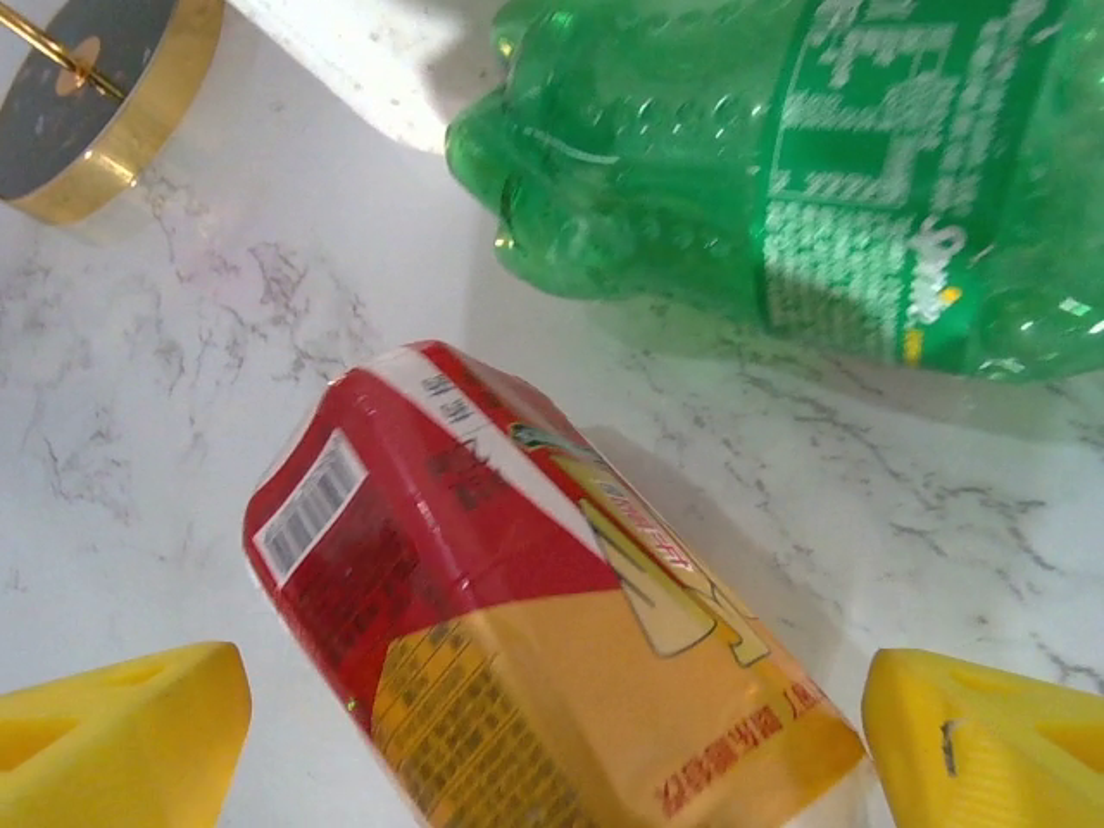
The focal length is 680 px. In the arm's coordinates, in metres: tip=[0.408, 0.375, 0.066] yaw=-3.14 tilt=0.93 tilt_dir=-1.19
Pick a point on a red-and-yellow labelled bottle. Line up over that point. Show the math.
Red-and-yellow labelled bottle: pixel (501, 639)
Spot straight below the gripper: (555, 681)
Offset right in the picture ≈ 0.000 m
Offset up in the picture ≈ 0.004 m
Picture right, in the arm's axes = (cos(yaw), sin(yaw)) = (cos(-3.14), sin(-3.14)) = (-1.000, -0.002)
Picture up, in the arm's axes = (-sin(yaw), cos(yaw)) = (0.002, -1.000)
Move = offset right × picture right + offset up × picture up = 0.000 × (-1.000, -0.002) + 0.004 × (0.002, -1.000) = (0.000, -0.004) m
Goal = tip + move = (0.408, 0.375) + (0.000, -0.004) = (0.408, 0.371) m
Length of the move = √(0.000² + (-0.004)²) = 0.004 m
Lined up before the move (within 0.02 m)? 0.004 < 0.02, so yes
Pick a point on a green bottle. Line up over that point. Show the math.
Green bottle: pixel (828, 173)
Spot straight below the gripper: (555, 681)
Offset right in the picture ≈ 0.046 m
Offset up in the picture ≈ 0.063 m
Picture right, in the arm's axes = (cos(yaw), sin(yaw)) = (cos(-3.14), sin(-3.14)) = (-1.000, -0.002)
Picture up, in the arm's axes = (-sin(yaw), cos(yaw)) = (0.002, -1.000)
Move = offset right × picture right + offset up × picture up = 0.046 × (-1.000, -0.002) + 0.063 × (0.002, -1.000) = (-0.046, -0.063) m
Goal = tip + move = (0.408, 0.375) + (-0.046, -0.063) = (0.362, 0.312) m
Length of the move = √((-0.046)² + (-0.063)²) = 0.078 m
Lined up before the move (within 0.02 m)? 0.078 ≥ 0.02, so no
